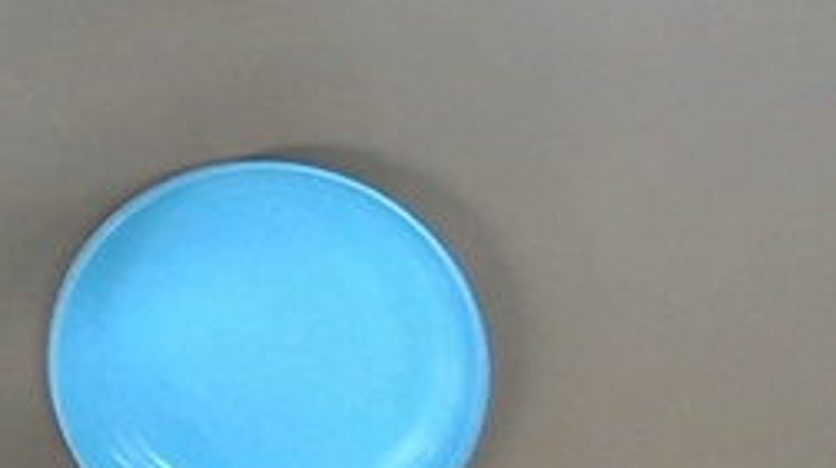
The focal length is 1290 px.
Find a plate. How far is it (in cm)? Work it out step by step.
Position in the image: (270, 336)
Opposite edges: (75, 269), (464, 463)
Span in pixels = sqrt((464 - 75)^2 + (463 - 269)^2) = 435 px
Real span: about 20.1 cm
Depth = focal length * real span / span in pixels = 1290 * 20.1 / 435 = 59.6 cm
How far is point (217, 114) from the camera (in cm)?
59.1
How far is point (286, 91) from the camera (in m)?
0.588
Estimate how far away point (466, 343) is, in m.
0.593
